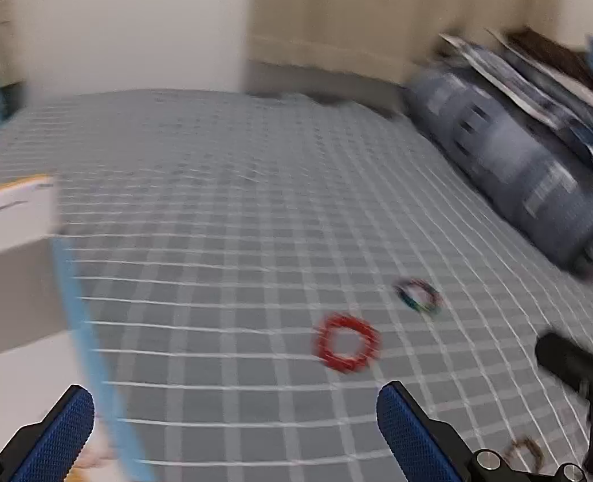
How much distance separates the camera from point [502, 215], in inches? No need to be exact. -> 32 inches
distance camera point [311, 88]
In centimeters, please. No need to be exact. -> 119 centimeters
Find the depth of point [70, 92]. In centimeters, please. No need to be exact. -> 102 centimeters
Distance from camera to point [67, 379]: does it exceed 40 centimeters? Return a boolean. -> false
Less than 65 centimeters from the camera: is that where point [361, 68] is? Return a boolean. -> false
